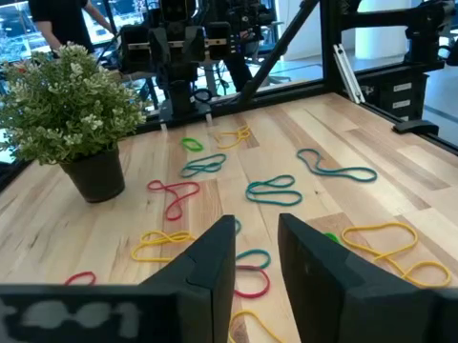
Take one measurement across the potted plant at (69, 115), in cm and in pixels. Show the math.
True size ≈ 14.2 cm
Edge pixels: (41, 163), (99, 67)
Size in the image = √((99 - 41)² + (163 - 67)²) = 112 px
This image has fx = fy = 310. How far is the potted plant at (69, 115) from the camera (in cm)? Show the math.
Depth = focal length · true size / size in the image = 310 · 14.2 / 112 = 39.3 cm
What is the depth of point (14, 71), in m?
0.36
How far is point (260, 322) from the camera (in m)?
0.25
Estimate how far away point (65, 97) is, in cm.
37.6
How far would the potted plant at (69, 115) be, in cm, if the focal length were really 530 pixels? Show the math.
Depth = focal length · true size / size in the image = 530 · 14.2 / 112 = 67.2 cm
